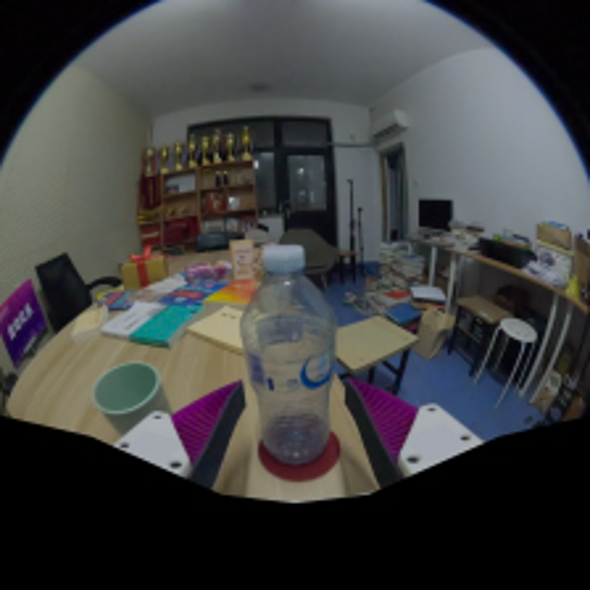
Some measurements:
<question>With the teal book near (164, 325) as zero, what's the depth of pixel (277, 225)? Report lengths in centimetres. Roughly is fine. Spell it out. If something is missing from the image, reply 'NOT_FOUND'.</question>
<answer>Two hundred ninety-one centimetres.</answer>
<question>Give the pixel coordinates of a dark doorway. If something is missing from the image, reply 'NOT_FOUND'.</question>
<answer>(304, 180)</answer>
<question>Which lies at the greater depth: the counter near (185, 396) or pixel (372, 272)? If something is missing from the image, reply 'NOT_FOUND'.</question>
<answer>Pixel (372, 272).</answer>
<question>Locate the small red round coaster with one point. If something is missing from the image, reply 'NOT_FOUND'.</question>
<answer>(301, 472)</answer>
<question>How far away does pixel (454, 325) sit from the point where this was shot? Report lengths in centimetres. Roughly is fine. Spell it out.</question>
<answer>One hundred forty-one centimetres.</answer>
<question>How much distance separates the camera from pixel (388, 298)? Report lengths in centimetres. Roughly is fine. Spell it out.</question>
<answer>One hundred eighty-five centimetres.</answer>
